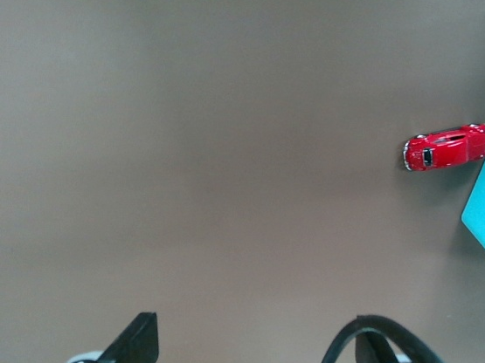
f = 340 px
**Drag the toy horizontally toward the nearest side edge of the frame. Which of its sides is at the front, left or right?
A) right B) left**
A

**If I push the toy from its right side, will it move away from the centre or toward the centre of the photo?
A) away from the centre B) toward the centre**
B

